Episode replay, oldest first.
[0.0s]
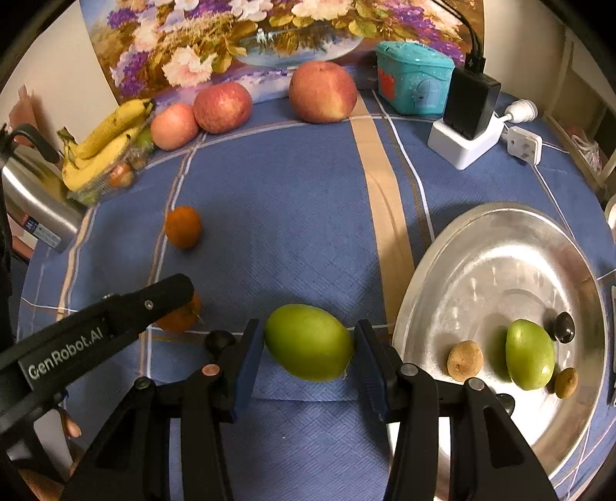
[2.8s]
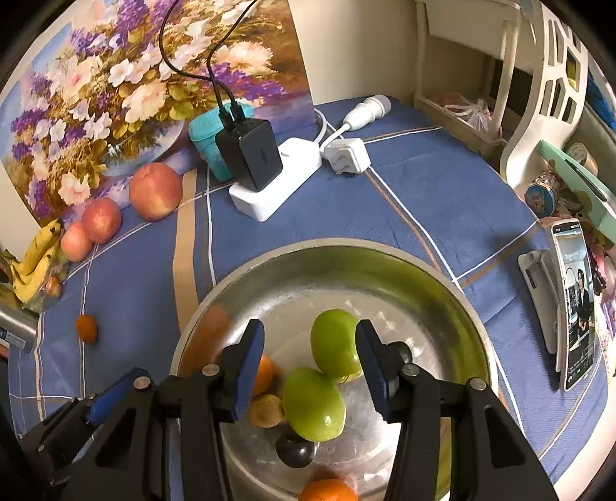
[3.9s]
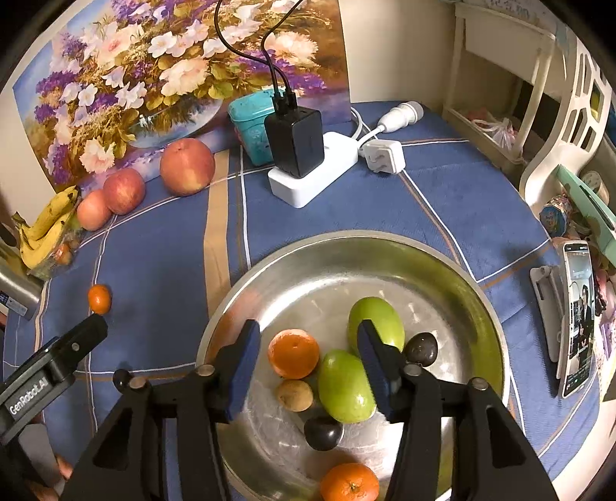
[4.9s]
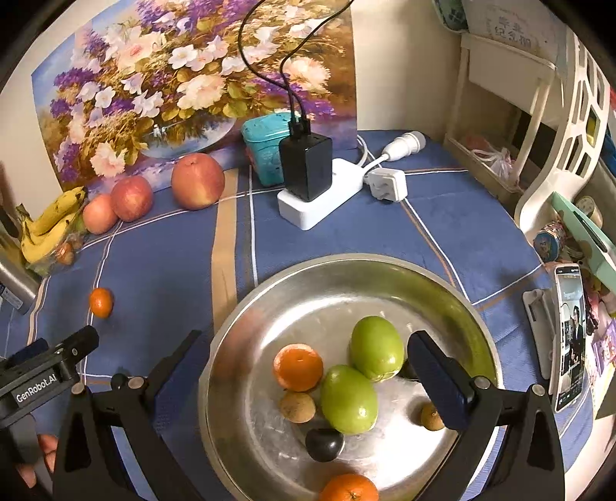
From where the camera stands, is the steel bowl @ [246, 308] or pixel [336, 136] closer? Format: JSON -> {"result": "steel bowl @ [246, 308]"}
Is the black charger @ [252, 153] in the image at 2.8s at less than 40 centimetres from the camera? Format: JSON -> {"result": true}
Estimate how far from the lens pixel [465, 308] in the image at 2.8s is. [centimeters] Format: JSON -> {"result_cm": 13.6}
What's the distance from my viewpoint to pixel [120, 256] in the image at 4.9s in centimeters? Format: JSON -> {"result_cm": 25.6}
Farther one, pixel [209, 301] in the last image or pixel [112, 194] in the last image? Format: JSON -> {"result": "pixel [112, 194] in the last image"}
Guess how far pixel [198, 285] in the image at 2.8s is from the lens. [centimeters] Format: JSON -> {"result_cm": 20.7}
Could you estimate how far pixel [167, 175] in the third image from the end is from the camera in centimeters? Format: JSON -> {"result_cm": 25.0}
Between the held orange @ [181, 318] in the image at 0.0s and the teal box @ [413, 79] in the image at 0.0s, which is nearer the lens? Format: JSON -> {"result": "held orange"}
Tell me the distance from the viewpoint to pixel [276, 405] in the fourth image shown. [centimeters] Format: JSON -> {"result_cm": 16.0}
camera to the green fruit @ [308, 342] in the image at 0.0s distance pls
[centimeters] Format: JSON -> {"result_cm": 11.1}
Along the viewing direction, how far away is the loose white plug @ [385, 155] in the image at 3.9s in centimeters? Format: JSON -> {"result_cm": 23.4}
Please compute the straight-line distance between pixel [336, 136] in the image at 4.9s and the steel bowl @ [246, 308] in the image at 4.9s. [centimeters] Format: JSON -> {"result_cm": 31.7}
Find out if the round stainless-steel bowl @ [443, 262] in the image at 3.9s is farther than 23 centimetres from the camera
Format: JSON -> {"result": false}
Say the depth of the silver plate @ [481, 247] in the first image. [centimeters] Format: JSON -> {"result_cm": 14.1}
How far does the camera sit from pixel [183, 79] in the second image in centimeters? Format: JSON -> {"result_cm": 21.9}
